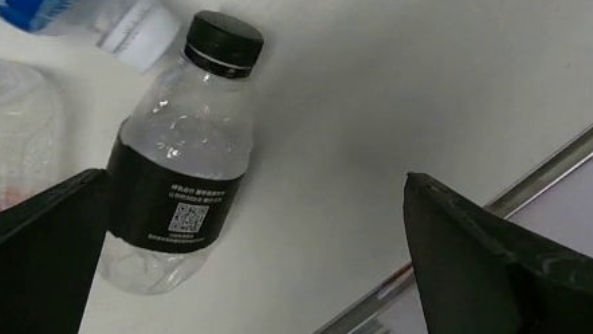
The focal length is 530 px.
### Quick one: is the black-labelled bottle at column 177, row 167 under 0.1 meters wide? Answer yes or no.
Yes

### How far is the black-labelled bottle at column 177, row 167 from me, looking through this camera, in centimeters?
22.0 centimeters

